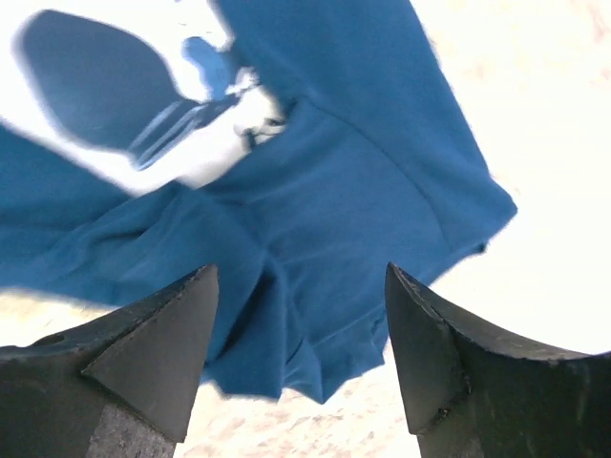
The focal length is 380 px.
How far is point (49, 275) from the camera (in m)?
0.18
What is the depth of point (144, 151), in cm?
18.6
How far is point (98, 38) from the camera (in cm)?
16.2
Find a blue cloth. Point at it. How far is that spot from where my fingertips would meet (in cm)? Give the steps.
Where the fingertips would meet: at (299, 273), depth ≈ 14.9 cm
Blue cloth: at (374, 178), depth ≈ 25.4 cm
Ahead = object depth − fingertip depth = 25.4 − 14.9 = 10.5 cm
Right of the fingertips ≈ 4.7 cm
Down from the fingertips ≈ -5.1 cm
Distance = √(ahead² + right² + down²) = √(10.5² + 4.7² + (-5.1)²) = 12.6 cm
